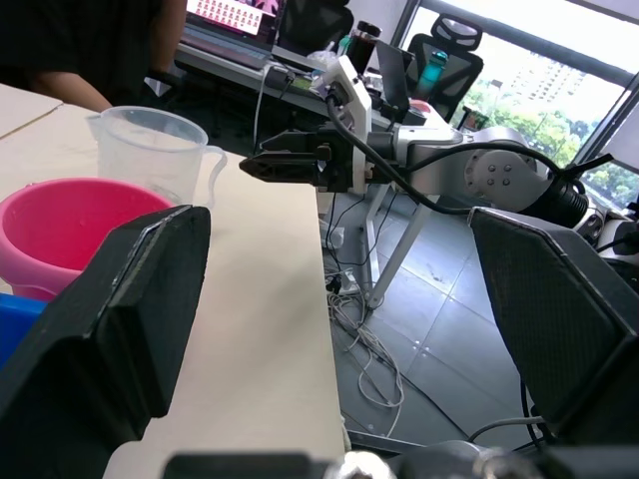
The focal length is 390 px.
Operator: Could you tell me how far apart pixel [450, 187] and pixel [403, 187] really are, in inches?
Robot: ~1.8 in.
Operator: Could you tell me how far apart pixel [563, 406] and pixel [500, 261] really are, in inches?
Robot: ~1.2 in.
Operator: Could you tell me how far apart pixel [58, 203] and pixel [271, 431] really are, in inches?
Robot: ~8.0 in.
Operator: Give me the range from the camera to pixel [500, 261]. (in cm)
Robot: ~8.5 cm.
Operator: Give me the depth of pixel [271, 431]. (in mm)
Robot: ~263 mm.
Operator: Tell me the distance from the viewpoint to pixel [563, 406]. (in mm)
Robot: ~67 mm.
